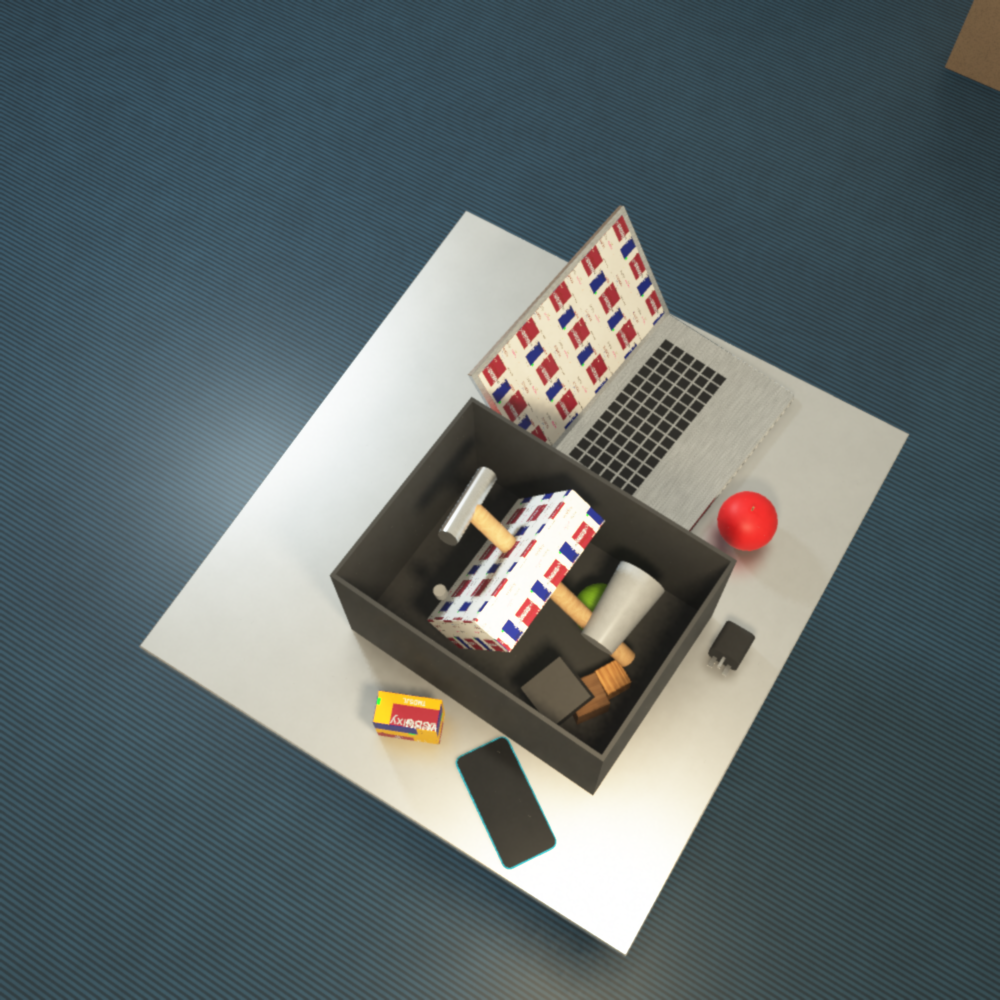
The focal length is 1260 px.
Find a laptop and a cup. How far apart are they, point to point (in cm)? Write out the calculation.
Laptop: pixel (629, 382), depth ≈ 188.3 cm
Cup: pixel (621, 607), depth ≈ 161.8 cm
Offset across the image ≈ 31.5 cm
Depth offset = 188.3 − 161.8 = 26.5 cm
Straight-line distance = √(offset across the image² + depth offset²) = √(31.5² + 26.5²) = 41.2 cm
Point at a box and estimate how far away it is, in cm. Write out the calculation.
Position in the image: (517, 572)
Opposite edges: (459, 647), (575, 492)
Apparent size = √((575 − 459)² + (647 − 492)²) = 194 px
Real size ≈ 25.0 cm
Depth = focal length × real size / apparent size = 1260 × 25.0 / 194 = 162.4 cm
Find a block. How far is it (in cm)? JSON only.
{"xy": [613, 679], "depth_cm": 167.7}
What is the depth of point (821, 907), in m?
2.31
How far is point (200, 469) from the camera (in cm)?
268.3
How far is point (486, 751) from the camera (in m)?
1.67
